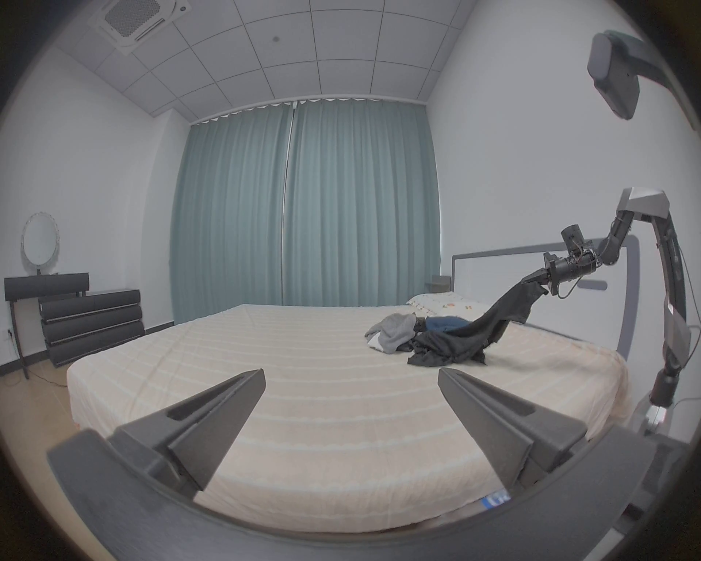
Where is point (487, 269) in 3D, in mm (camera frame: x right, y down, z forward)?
(980, -73, 1159)

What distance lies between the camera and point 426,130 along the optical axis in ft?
6.072

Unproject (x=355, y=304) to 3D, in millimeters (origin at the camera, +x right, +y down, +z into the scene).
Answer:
(59, 247, 1914)

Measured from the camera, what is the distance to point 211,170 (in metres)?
1.820

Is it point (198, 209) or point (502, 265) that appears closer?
point (502, 265)

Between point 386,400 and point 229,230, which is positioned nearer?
point 386,400

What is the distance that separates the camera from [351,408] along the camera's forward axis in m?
0.386

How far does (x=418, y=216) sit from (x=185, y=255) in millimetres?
2797

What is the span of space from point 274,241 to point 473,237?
6.095 feet

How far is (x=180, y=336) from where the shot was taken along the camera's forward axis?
2.278ft

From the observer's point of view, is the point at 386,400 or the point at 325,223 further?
the point at 325,223

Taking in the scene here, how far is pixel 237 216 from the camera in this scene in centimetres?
185.1

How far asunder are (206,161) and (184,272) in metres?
1.430

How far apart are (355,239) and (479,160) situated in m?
1.312

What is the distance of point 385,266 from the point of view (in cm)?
191.4

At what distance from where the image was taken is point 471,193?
131.1 centimetres

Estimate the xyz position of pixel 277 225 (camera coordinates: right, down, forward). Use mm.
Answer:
(-750, -561, 1862)

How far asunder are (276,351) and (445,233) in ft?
6.156

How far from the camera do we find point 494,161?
0.972 m

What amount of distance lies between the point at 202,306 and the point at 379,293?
6.810 feet

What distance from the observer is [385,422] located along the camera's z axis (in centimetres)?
33.7

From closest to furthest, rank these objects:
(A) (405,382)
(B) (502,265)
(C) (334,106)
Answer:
(A) (405,382)
(B) (502,265)
(C) (334,106)

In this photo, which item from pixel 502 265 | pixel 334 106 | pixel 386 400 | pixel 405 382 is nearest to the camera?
pixel 386 400
